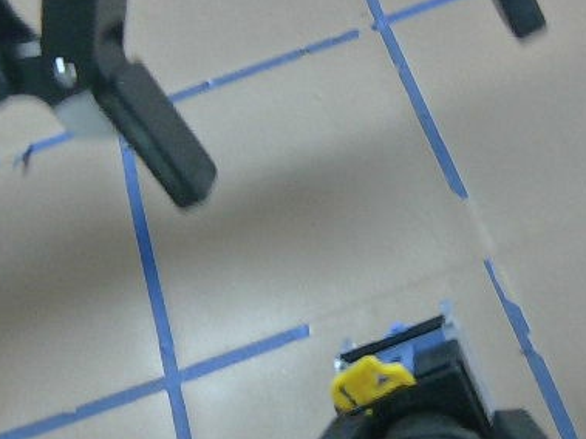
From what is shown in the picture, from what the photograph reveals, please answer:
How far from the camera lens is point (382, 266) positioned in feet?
1.692

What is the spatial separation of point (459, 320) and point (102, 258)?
0.912ft

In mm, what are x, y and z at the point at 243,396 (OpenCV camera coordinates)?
(-33, 121, 503)

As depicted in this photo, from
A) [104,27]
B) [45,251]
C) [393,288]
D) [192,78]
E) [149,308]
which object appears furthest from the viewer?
[192,78]

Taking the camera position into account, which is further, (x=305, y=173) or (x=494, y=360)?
(x=305, y=173)

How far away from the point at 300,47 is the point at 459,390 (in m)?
0.504

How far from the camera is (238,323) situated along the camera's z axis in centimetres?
52.6

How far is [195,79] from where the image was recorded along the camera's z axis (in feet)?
2.070

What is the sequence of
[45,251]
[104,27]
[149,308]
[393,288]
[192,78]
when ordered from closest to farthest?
[104,27], [393,288], [149,308], [45,251], [192,78]

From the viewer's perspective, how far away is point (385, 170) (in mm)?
548

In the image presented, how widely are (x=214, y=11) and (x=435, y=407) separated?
22.27 inches

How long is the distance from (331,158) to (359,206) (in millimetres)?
49

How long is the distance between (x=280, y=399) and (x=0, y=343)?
0.223 meters

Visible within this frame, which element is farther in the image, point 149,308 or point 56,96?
point 149,308

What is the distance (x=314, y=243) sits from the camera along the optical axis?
0.537m

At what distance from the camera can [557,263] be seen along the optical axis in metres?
0.484

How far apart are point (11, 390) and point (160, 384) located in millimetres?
113

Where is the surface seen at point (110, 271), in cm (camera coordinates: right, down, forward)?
(-13.8, 3.9, 57.1)

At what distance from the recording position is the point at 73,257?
1.918 ft

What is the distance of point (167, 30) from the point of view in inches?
26.11

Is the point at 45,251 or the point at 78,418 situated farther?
the point at 45,251

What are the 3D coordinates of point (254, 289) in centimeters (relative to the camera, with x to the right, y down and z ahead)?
(-2.8, 5.1, 53.4)

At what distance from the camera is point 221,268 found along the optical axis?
21.60 inches
